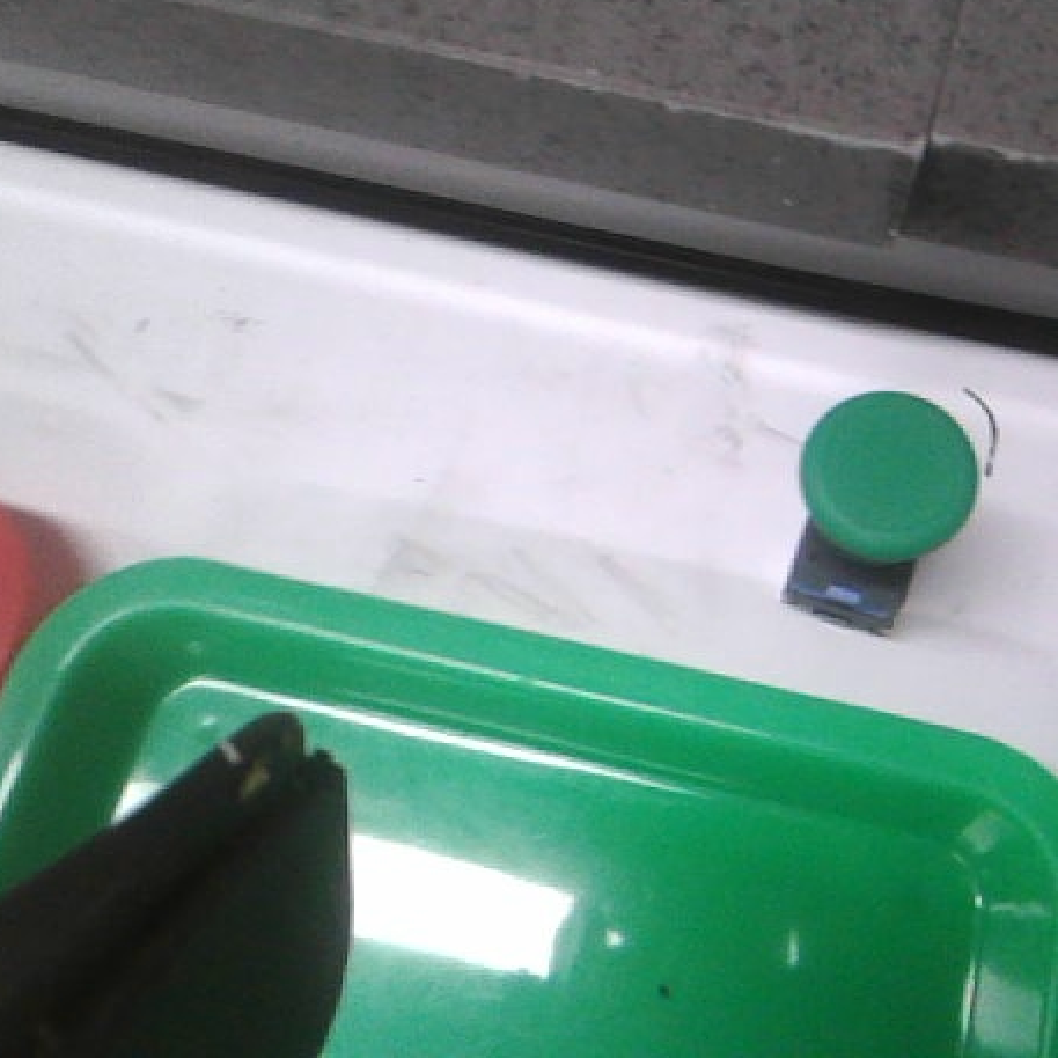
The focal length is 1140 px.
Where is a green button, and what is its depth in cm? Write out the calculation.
Pixel: (890, 473)
Opposite edges: (802, 476), (978, 476)
Apparent size = 978 - 802 = 176 px
True size ≈ 3.7 cm
Depth = focal length * true size / apparent size = 1140 * 3.7 / 176 = 24.0 cm
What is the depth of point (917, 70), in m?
0.258
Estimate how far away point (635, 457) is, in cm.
32.3
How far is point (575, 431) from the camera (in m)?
0.326
